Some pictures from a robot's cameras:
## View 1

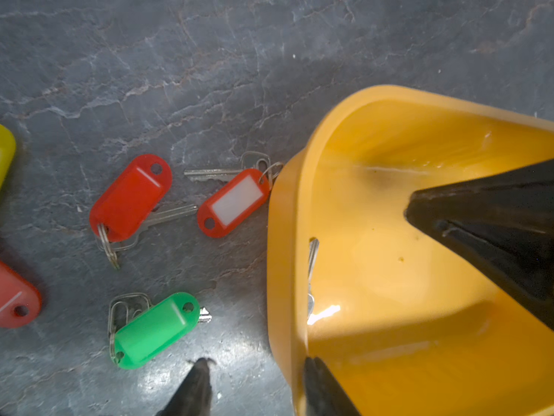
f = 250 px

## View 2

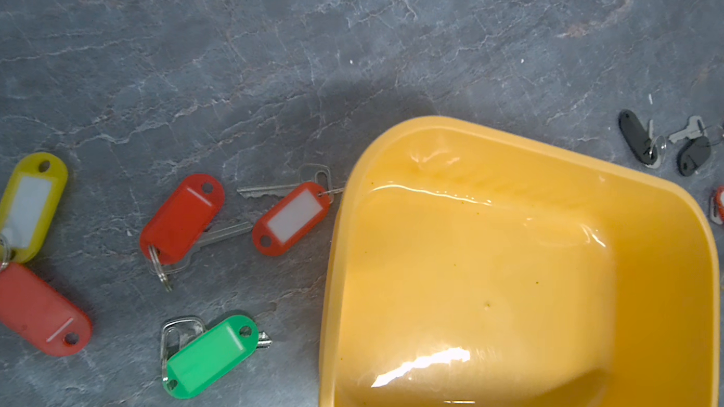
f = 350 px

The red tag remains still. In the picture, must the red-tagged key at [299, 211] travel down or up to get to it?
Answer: down
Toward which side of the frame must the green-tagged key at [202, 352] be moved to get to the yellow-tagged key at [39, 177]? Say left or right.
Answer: left
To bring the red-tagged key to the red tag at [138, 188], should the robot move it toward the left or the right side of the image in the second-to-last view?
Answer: left
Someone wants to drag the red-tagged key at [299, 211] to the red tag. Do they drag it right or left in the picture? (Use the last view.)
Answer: left
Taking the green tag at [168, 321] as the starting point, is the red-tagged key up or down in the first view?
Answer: up
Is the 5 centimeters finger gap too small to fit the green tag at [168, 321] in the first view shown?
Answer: no
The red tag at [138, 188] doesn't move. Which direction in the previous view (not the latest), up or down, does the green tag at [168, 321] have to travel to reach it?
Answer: up
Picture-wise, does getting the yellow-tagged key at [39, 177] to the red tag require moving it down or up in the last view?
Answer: down
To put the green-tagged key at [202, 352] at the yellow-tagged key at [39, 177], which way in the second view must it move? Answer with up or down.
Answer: up
